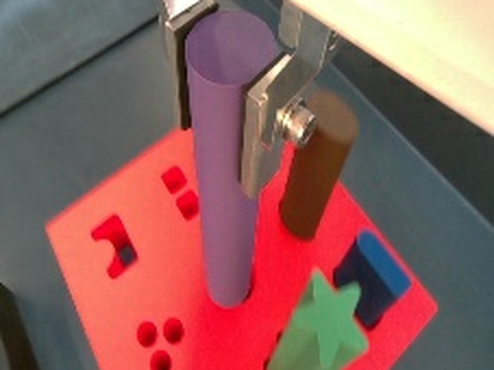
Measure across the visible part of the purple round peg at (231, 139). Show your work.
Physical size ≈ 15.1 cm
Opposite edges: (231, 11), (231, 305)
Apparent size = 305 - 11 = 294 px
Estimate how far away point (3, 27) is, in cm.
39.3
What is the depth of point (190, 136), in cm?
32.6
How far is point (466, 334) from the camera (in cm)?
29.9
